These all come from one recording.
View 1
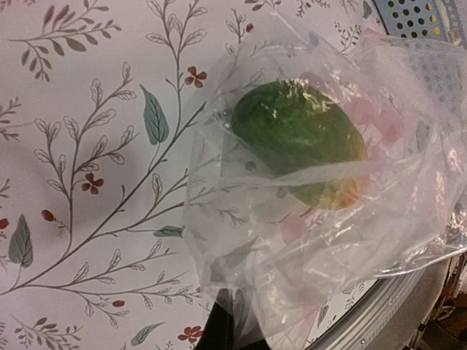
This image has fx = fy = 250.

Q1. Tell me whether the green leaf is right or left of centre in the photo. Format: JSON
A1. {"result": "left"}

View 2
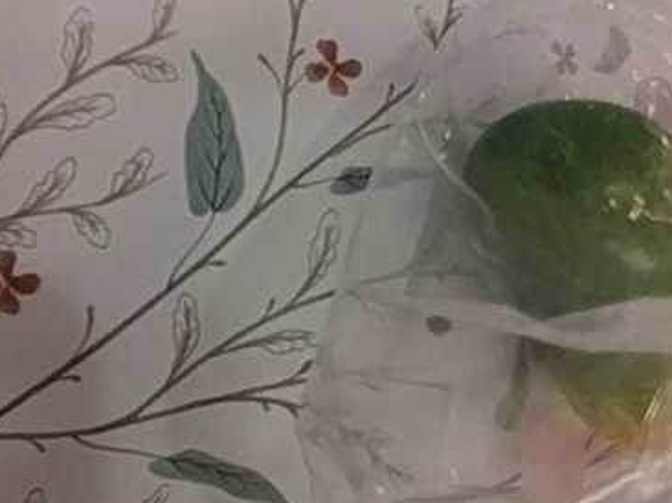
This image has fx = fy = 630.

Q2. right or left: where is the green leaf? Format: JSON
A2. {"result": "left"}

